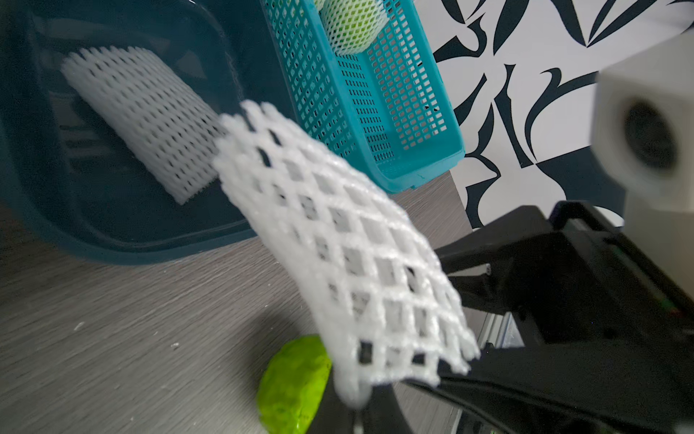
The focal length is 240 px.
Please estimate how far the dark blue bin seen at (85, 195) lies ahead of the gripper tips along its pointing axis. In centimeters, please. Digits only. 8.2
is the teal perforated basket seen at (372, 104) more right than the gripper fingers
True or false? true
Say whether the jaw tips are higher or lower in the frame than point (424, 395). higher
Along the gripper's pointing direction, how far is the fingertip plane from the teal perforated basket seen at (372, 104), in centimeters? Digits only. 38.9
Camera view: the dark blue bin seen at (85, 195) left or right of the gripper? left
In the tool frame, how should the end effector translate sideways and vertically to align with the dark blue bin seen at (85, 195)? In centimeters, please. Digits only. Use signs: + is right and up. [-17.4, 2.5]
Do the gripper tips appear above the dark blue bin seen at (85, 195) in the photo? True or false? false
